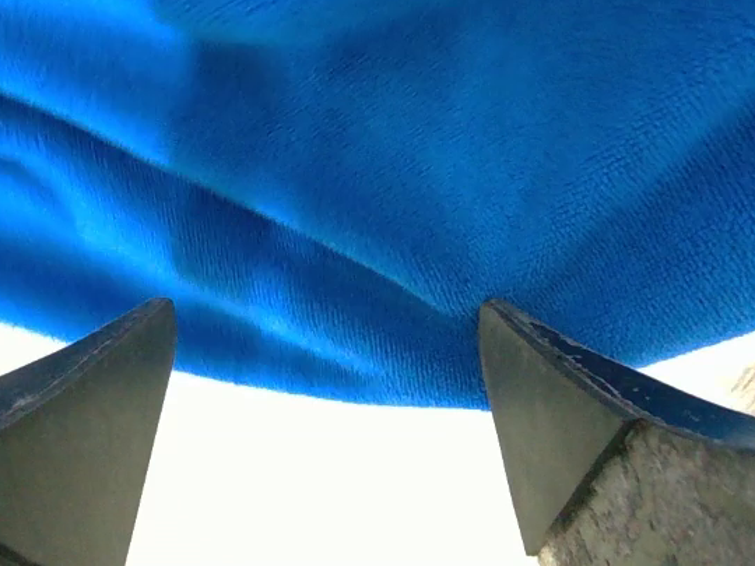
Distance from the jaw tips to the blue towel located at (329, 115) along the approach axis? Answer in a sentence.
The blue towel located at (329, 115) lies ahead of the gripper tips, along the gripper axis, by 1.2 inches.
